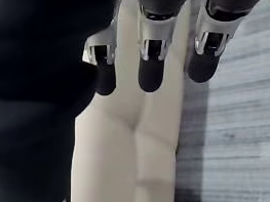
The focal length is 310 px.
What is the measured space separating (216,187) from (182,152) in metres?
0.107

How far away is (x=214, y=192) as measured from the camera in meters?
0.644

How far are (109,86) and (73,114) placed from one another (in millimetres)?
101

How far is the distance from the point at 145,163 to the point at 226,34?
52.1 centimetres

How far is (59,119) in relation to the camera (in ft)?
0.205

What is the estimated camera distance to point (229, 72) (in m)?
0.737

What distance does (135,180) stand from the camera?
59.8cm

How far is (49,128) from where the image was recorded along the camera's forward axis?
61mm

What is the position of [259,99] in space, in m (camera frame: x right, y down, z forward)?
(0.258, -0.001, 0.683)

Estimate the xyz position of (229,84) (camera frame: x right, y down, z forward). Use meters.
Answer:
(0.208, -0.033, 0.724)

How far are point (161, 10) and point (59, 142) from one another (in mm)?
92

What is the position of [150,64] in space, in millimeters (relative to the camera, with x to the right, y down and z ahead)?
(8, -20, 178)

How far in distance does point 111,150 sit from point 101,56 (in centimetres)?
40.8

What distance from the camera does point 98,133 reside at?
1.673ft

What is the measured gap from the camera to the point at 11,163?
0.059 metres

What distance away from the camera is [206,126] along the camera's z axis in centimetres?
70.4

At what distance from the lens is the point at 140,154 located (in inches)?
25.03
